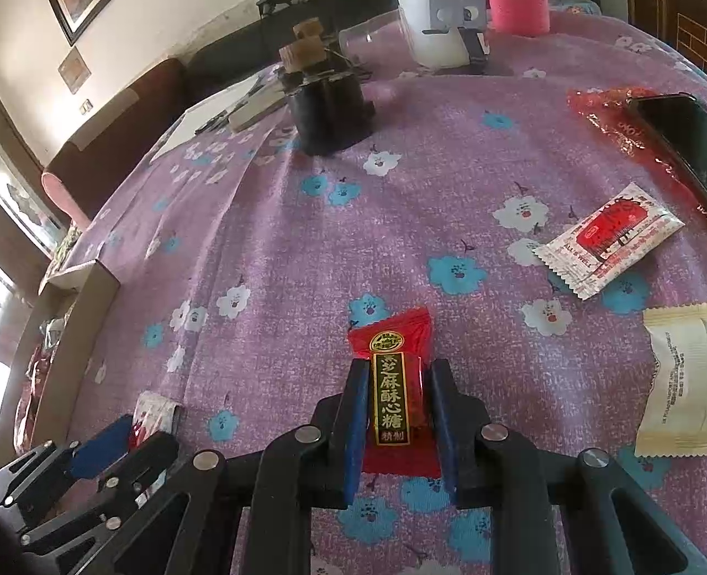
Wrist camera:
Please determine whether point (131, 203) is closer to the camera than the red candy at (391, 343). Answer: No.
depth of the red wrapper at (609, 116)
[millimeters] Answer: 159 millimeters.
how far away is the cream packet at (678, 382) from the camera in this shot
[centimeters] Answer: 7.4 centimeters.
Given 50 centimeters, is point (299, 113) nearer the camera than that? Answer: Yes.
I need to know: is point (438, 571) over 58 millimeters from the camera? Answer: Yes.
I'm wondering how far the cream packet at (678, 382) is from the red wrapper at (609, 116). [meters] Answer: 0.183 meters.
